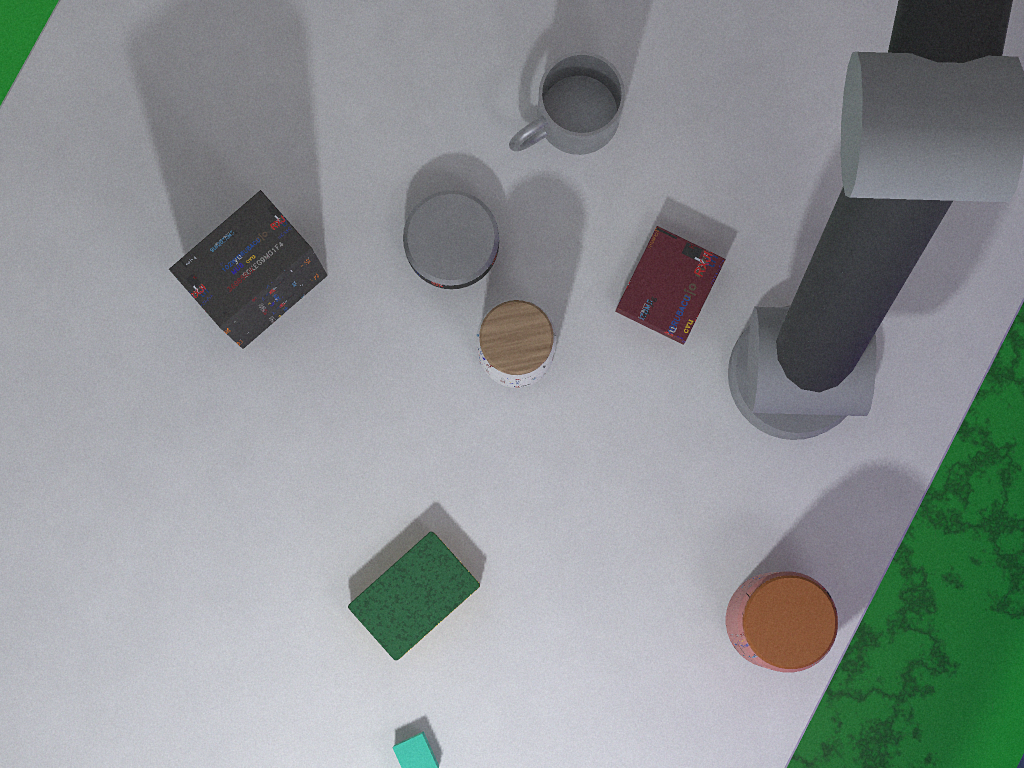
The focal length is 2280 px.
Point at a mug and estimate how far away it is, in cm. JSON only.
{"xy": [576, 105], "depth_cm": 205.1}
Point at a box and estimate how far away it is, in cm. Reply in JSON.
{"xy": [250, 270], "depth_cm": 187.6}
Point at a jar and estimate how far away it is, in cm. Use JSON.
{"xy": [782, 621], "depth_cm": 188.0}
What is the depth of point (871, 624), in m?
2.770
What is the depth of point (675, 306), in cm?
201.1
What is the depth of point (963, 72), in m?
1.349
